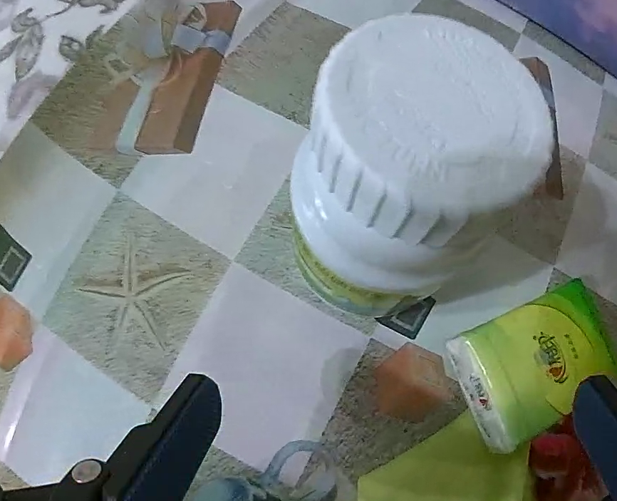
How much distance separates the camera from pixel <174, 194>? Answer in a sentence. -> From the look of it, pixel <174, 194> is 7 in from the camera.
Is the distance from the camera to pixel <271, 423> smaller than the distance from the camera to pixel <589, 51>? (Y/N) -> Y
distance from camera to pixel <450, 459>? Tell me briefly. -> Looking through the camera, pixel <450, 459> is about 6 in away.
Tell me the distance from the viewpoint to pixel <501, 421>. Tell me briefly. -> The range from the camera to pixel <501, 421> is 5 in.
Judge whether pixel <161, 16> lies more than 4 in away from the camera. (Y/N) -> Y
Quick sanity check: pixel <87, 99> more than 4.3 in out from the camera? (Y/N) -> Y
